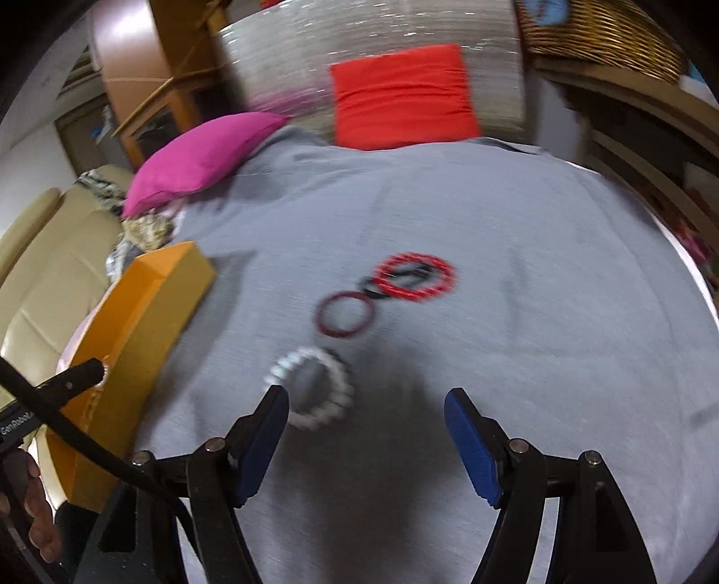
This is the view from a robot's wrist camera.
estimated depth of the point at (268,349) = 23.9 cm.
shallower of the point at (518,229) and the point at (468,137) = The point at (518,229).
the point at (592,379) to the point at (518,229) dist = 18.7 cm.
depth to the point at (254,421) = 8.6 cm.
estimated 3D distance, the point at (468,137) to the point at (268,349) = 70.0 cm.
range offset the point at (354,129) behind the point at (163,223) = 8.3 cm.
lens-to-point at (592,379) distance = 15.2 cm.
